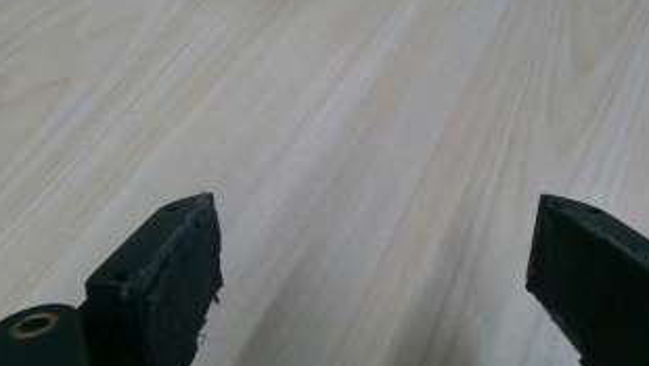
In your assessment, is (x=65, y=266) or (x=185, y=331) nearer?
(x=185, y=331)

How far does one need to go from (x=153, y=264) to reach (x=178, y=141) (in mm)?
92

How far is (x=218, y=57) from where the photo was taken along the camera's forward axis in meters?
0.174

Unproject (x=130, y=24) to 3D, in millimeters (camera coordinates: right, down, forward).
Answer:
(-77, -63, 184)

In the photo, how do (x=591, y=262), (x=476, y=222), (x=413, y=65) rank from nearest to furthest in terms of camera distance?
1. (x=591, y=262)
2. (x=476, y=222)
3. (x=413, y=65)

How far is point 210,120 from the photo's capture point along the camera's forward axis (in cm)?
15.9

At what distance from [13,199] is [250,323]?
0.086 metres

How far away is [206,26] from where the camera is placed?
0.601 feet

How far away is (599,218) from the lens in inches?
3.22

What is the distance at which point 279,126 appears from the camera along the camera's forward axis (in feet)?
0.517

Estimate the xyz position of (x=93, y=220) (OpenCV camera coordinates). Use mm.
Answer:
(-70, 12, 139)

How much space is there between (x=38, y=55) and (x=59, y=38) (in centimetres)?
1.1

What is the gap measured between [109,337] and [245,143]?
9.6 centimetres

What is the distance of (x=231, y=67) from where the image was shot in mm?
172

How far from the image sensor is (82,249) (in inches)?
5.29

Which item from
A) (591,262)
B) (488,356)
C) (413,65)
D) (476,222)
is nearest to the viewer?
(591,262)

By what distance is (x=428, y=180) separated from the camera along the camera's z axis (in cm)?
14.6

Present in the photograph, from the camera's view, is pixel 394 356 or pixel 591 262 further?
pixel 394 356

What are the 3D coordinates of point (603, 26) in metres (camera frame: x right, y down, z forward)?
(0.115, -0.064, 0.184)

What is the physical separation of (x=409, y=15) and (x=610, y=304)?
0.144 metres

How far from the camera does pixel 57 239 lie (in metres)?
0.136

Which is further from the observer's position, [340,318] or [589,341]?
[340,318]

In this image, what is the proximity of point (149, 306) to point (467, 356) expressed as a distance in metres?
0.088
